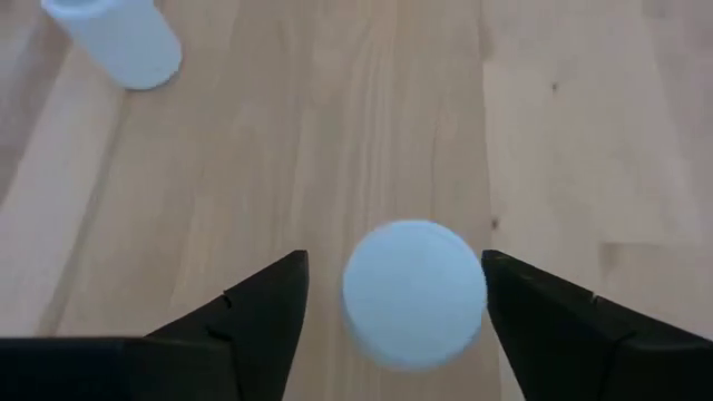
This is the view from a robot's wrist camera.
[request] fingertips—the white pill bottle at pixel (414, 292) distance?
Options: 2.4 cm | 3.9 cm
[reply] 2.4 cm
